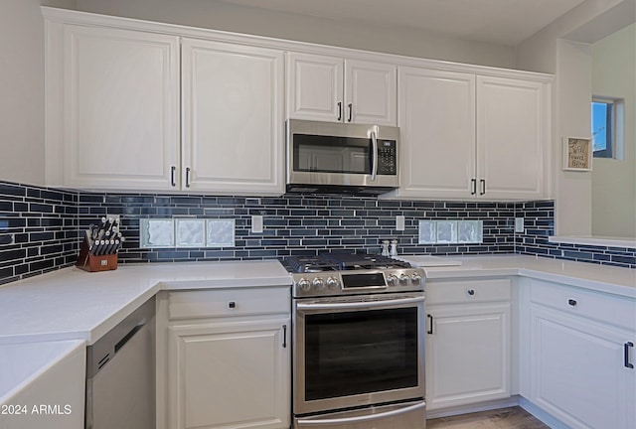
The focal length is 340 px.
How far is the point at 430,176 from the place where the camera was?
88.4 inches

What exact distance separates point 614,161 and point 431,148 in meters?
2.29

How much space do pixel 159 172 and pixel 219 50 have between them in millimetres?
759

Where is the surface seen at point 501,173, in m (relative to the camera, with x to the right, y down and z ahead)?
(1.27, -0.29, 2.37)

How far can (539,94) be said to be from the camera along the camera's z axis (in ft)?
8.00

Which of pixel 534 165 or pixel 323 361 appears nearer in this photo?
pixel 323 361

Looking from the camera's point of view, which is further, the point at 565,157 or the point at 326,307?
the point at 565,157

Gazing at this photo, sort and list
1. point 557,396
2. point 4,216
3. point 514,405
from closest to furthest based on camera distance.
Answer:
point 4,216, point 557,396, point 514,405

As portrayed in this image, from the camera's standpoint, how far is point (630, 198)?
321 cm

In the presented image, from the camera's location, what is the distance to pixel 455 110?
7.49ft

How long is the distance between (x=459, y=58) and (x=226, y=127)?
76.2 inches

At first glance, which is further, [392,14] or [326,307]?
[392,14]

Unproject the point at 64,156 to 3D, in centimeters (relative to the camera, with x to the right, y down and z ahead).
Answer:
(-129, -30, 174)

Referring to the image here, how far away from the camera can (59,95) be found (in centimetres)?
172

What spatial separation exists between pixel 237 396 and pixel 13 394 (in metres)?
1.22

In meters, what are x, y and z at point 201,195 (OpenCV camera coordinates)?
(-0.74, -0.12, 2.16)

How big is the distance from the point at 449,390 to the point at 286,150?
1669mm

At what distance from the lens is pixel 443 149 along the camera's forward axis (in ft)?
7.43

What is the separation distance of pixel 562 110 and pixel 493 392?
1983 mm

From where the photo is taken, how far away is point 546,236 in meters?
2.50

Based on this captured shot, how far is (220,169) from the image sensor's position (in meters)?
1.93

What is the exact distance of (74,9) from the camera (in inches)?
80.0

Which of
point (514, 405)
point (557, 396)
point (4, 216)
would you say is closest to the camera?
point (4, 216)
